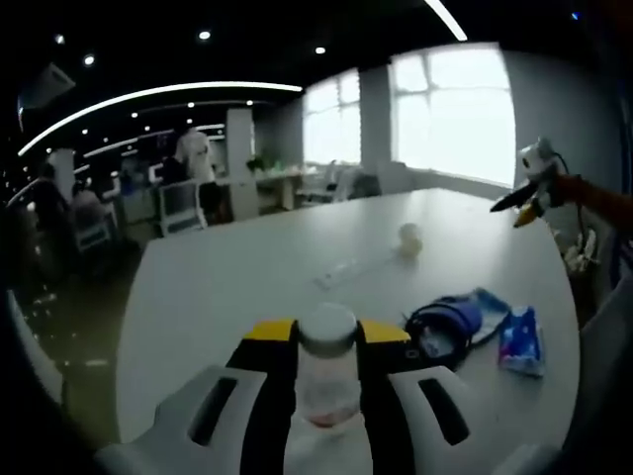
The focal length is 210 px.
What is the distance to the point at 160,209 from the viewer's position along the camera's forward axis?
158.2cm

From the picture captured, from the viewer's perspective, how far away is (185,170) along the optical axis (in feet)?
6.11

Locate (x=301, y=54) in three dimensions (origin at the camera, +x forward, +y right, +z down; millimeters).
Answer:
(2781, -425, -3206)

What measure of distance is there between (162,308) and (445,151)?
2817 millimetres

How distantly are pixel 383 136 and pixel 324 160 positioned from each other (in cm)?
151.4

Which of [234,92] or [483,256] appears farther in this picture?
[234,92]

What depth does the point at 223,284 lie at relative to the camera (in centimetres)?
41.9

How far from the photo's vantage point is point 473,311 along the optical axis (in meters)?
0.29

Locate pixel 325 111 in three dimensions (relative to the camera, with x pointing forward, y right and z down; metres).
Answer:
(3.695, 0.026, -2.402)

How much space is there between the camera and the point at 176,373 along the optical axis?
0.19 metres

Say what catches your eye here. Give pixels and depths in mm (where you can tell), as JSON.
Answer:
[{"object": "clear plastic bottle", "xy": [328, 382]}, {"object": "pouch", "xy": [447, 324], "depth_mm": 269}, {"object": "plug block", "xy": [409, 236]}, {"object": "white table", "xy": [238, 278], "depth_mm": 446}]

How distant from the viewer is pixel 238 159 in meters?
5.19

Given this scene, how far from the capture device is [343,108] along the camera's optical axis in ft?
10.95

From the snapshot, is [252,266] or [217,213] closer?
[252,266]

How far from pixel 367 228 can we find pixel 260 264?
42.8cm

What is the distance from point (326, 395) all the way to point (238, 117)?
6227mm

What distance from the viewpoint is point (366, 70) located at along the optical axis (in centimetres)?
263.3

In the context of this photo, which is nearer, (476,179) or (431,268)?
(431,268)
